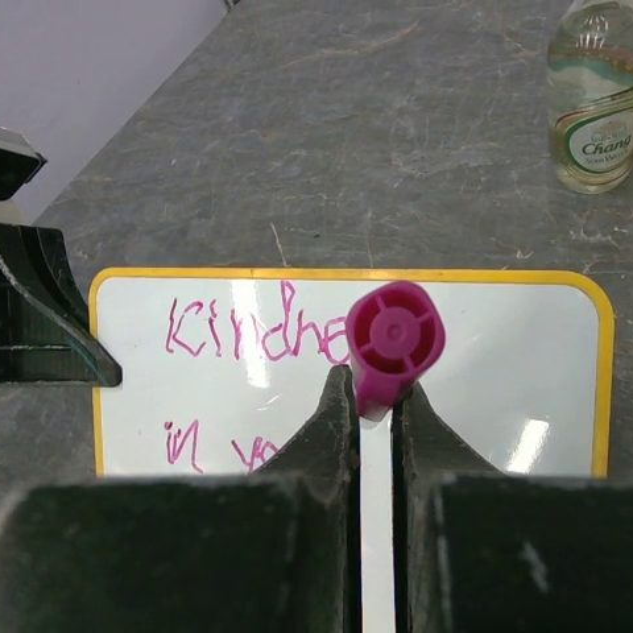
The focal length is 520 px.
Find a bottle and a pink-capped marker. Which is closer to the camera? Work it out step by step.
Bottle: at (600, 46), depth ≈ 30.7 cm
Pink-capped marker: at (394, 326), depth ≈ 6.9 cm
Compare the depths: 6.9 < 30.7
Closer to the camera: pink-capped marker
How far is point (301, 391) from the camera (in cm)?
26.6
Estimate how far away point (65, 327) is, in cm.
31.3
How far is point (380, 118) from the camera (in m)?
0.532
